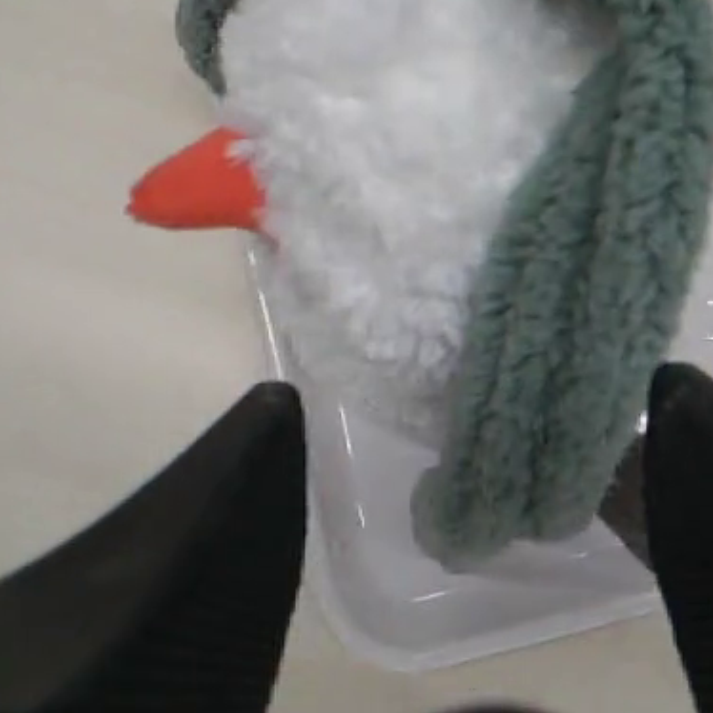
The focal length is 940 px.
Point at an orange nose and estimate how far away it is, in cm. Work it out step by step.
Location: (201, 189)
Endpoints: (144, 177), (257, 179)
Apparent size = √((257 − 144)² + (179 − 177)²) = 113 px
Actual size ≈ 2.2 cm
Depth = focal length × actual size / apparent size = 940 × 2.2 / 113 = 18.3 cm
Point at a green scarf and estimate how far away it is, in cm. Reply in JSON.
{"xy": [582, 281], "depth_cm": 14.3}
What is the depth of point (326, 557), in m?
0.313
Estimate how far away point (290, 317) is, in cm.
19.8
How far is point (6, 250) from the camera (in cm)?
34.4
